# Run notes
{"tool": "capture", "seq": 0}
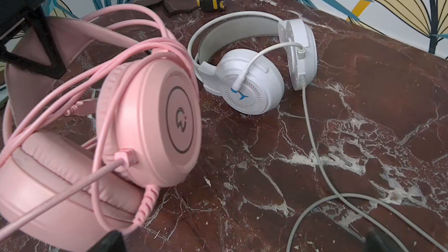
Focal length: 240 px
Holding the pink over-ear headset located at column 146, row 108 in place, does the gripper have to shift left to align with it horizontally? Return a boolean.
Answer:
true
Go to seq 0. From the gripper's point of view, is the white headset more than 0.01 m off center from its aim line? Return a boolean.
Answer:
true
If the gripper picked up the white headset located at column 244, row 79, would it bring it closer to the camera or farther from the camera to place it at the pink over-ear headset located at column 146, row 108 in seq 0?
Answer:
closer
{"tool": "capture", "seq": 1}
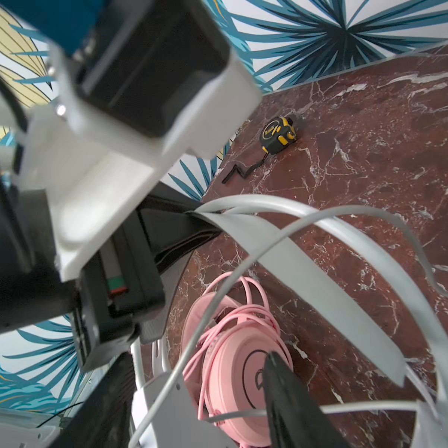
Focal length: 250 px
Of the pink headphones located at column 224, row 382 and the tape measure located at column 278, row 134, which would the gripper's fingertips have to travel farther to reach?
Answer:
the tape measure
